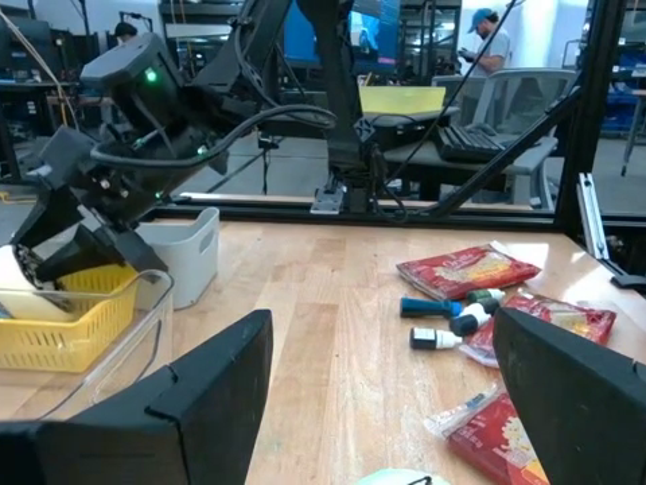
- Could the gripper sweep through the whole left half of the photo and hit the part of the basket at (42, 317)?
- Yes
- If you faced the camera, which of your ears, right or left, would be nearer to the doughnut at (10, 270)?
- Right
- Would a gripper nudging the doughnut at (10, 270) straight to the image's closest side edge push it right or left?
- Left
